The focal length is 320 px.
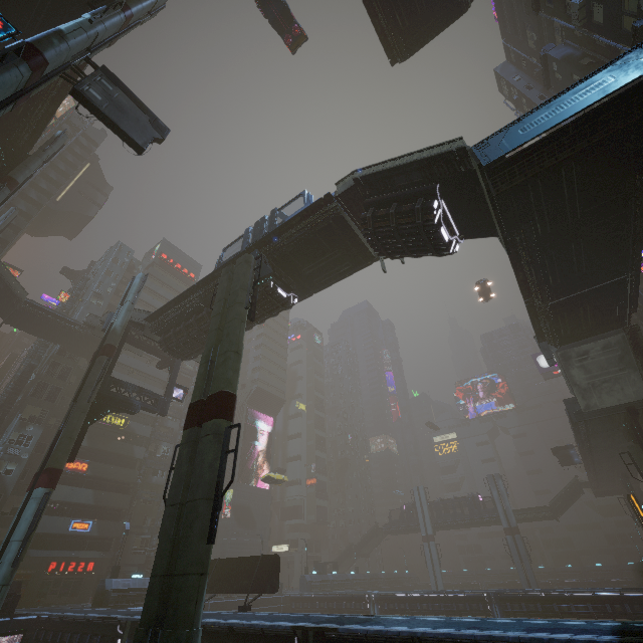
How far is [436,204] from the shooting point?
14.1 metres

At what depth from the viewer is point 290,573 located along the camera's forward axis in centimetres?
7206

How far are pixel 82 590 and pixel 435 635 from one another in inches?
1799

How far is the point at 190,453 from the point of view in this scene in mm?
11359

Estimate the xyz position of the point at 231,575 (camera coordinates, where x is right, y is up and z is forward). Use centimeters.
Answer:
(-648, -1828, 2317)

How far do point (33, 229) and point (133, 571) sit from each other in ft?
188

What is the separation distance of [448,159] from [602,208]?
24.8ft

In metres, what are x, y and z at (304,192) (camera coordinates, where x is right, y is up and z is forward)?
(-1.05, 8.20, 20.42)

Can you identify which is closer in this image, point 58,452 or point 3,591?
point 3,591

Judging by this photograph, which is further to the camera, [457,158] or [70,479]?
[70,479]

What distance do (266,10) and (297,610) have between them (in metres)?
64.4

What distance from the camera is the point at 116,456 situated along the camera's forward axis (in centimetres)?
4238

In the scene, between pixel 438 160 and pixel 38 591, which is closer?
pixel 438 160

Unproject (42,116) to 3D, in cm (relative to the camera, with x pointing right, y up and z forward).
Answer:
(-2141, 1578, 2469)

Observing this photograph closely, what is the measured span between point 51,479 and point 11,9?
2852 cm

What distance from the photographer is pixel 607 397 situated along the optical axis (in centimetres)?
2469

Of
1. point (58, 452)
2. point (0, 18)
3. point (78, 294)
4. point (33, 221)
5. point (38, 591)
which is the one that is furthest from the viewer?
point (33, 221)

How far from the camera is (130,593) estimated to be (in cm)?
3045

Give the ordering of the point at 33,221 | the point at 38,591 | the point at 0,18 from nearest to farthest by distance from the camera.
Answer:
the point at 0,18 → the point at 38,591 → the point at 33,221

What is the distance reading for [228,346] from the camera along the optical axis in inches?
529

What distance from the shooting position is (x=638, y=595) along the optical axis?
26.9 m

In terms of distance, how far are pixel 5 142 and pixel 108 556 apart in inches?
1697

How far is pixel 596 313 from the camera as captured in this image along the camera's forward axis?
20.4m
